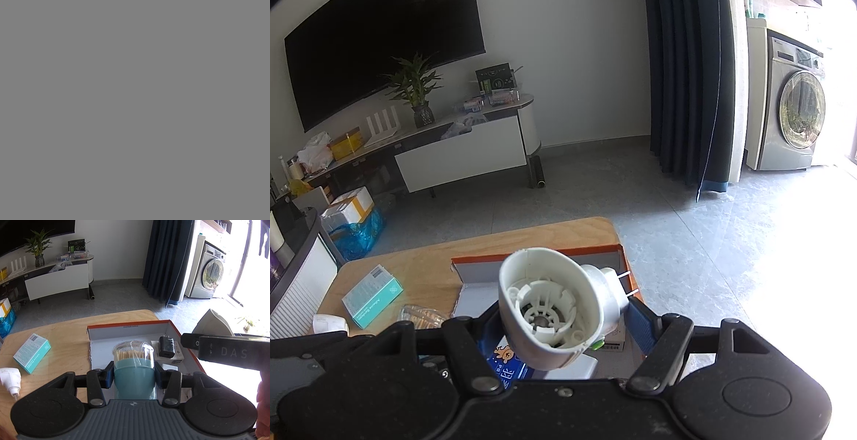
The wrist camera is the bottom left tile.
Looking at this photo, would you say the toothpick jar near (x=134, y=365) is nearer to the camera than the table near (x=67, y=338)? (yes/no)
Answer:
Yes
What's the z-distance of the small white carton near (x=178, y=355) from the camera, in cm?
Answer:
Roughly 28.2 cm from the viewpoint.
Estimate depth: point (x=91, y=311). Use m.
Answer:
Depth: 1.079 m.
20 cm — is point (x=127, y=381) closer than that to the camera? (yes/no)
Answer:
Yes
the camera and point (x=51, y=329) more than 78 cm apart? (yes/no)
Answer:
No
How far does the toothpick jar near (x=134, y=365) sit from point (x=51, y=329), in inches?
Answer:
Looks like 13.6 in.
